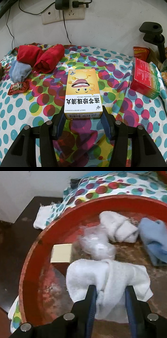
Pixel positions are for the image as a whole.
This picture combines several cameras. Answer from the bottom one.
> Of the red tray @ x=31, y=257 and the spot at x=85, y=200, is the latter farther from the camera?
yes
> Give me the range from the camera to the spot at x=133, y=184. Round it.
about 28 cm
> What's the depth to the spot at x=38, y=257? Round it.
about 25 cm
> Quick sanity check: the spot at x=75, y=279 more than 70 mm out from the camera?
yes
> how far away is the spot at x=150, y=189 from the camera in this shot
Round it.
about 27 cm
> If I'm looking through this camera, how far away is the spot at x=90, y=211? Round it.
about 27 cm
